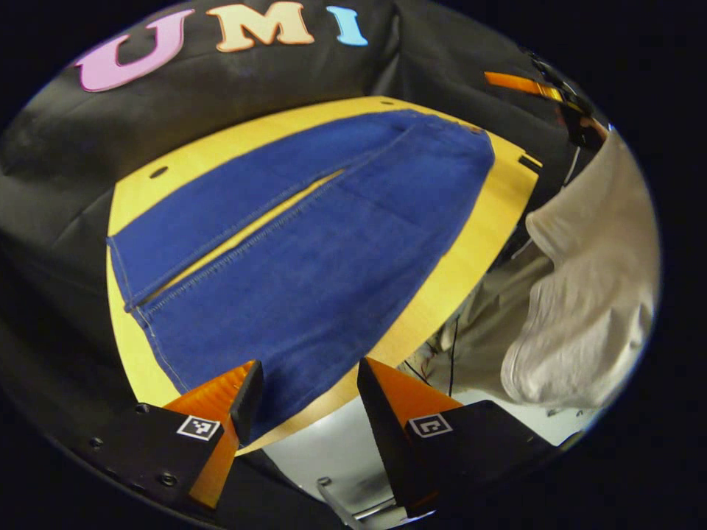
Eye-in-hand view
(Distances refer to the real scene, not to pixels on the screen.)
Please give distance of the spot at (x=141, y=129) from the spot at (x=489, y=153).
81.3 centimeters
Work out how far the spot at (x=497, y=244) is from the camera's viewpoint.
25.0 centimeters
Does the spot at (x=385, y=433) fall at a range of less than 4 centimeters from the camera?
nope
